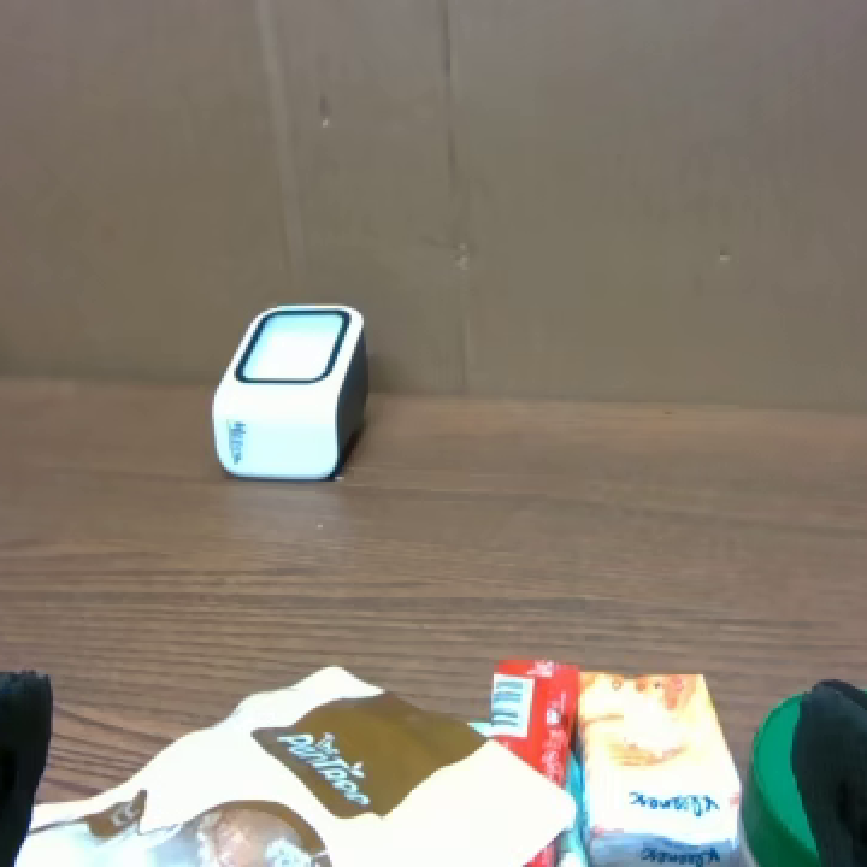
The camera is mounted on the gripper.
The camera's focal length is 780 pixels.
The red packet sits 30.5 cm from the camera.
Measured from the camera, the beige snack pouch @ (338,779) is 27.0 cm away.
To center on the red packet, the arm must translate right.
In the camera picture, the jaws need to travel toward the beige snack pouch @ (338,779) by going down.
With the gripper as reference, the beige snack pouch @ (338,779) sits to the left.
